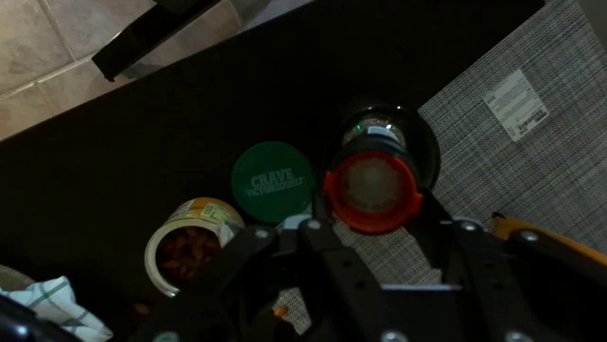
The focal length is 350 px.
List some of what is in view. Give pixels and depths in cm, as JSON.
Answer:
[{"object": "green lid", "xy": [272, 182], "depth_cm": 37.5}]

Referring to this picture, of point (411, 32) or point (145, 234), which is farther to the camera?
point (145, 234)

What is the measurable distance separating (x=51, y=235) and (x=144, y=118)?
17.1cm

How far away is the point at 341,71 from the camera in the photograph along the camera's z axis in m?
0.349

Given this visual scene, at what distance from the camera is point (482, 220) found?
406 mm

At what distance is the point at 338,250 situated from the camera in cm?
10.3

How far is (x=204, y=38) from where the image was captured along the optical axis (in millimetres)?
1044

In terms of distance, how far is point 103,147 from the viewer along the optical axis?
0.358 meters

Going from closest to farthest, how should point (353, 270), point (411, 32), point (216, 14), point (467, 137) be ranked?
point (353, 270)
point (411, 32)
point (467, 137)
point (216, 14)

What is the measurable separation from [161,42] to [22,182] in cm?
71.6

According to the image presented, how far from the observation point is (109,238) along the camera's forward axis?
1.266 feet

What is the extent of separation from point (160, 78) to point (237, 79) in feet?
0.244

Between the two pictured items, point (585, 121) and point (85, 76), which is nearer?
point (585, 121)

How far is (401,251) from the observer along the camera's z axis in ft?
1.357

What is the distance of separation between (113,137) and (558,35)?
464 mm

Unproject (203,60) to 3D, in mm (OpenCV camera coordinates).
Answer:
(-100, -108, 338)

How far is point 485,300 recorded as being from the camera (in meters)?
0.081

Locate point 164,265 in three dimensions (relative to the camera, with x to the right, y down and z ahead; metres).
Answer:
(-0.138, 0.091, 0.341)
